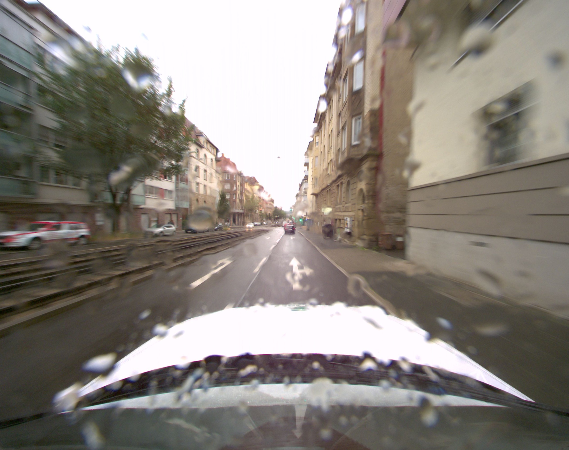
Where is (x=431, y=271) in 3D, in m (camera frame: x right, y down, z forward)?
(4.14, 1.37, 6.18)

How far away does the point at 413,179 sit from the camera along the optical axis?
7264mm

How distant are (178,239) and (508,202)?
66.8 ft

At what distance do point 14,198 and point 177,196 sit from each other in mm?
25917

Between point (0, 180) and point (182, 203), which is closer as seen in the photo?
point (0, 180)

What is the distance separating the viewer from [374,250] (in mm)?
10867

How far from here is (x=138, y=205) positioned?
26.0 m

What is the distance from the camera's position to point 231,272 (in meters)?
6.64

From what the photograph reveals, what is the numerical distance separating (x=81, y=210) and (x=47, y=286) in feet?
61.9

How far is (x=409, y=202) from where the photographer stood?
24.2 feet

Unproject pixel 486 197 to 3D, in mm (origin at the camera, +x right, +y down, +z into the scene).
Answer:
(4164, -541, 4481)

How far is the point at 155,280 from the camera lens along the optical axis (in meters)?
5.80

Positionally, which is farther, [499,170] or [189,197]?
[189,197]

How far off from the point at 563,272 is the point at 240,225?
7231 centimetres

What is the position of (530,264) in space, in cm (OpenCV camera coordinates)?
(416, 69, 365)

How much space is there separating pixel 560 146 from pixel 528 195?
80cm

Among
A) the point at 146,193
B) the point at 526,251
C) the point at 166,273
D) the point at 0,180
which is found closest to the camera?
the point at 526,251

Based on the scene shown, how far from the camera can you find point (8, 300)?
4.28 metres

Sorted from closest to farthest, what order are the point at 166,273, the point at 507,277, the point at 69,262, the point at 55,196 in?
the point at 507,277, the point at 166,273, the point at 69,262, the point at 55,196

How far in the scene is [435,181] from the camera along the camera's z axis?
6021 mm

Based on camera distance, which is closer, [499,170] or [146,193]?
[499,170]

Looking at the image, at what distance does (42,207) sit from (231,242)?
1411cm

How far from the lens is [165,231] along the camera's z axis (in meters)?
23.8
